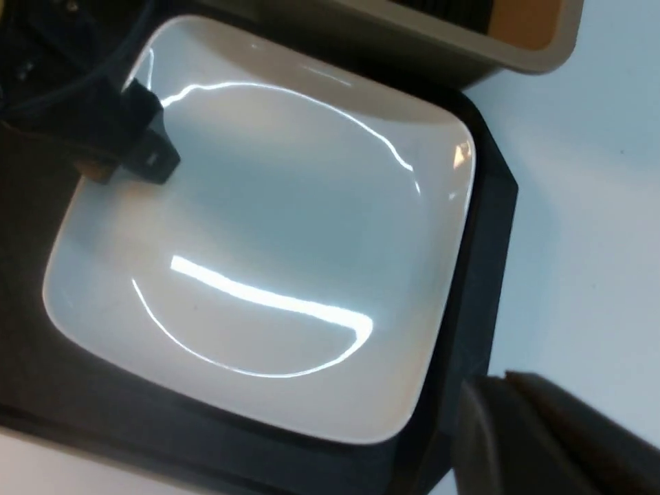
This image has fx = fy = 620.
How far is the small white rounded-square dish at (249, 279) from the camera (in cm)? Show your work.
Physical size ≈ 24.4 cm
Opposite edges: (205, 402), (334, 67)
Size in pixels = √((334 − 205)² + (402 − 67)²) = 359 px
Distance from the camera = focal length × physical size / size in pixels = 620 × 24.4 / 359 = 42.1 cm
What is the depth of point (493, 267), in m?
0.413
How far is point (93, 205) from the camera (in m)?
0.396
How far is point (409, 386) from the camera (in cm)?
39.6
